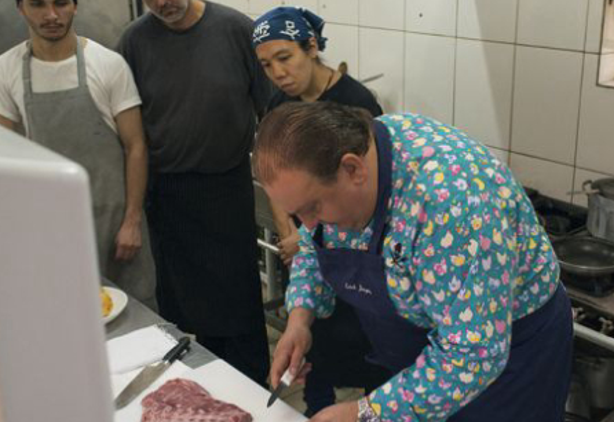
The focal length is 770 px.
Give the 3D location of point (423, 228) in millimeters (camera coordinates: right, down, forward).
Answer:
(196, 30, 1300)

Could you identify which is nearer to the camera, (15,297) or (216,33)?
(15,297)

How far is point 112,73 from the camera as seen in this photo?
97.8 inches

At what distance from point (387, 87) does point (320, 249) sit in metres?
1.84

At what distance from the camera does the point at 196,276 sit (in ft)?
9.12

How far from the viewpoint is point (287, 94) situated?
2.22 metres

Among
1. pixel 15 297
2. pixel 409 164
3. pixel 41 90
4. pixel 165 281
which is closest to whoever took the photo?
pixel 15 297

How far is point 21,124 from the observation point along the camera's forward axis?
98.5 inches

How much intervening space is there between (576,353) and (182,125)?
1.49 m

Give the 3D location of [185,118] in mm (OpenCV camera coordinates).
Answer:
(-397, -300, 2539)

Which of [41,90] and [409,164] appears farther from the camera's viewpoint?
[41,90]

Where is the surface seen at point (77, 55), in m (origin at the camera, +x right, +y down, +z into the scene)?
(-0.71, -0.48, 2.43)

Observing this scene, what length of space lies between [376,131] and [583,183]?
1459 mm

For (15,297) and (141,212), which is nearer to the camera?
(15,297)

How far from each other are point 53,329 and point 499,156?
259 cm

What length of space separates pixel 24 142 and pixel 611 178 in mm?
2355

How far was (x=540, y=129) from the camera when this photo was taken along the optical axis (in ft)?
8.90

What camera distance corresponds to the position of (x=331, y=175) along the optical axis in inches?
50.5

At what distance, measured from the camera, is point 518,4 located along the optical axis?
8.74 feet

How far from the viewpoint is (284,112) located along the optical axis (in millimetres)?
1291

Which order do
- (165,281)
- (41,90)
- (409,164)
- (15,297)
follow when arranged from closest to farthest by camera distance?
(15,297) < (409,164) < (41,90) < (165,281)

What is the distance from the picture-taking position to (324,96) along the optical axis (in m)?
2.17

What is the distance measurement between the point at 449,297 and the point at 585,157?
1547mm
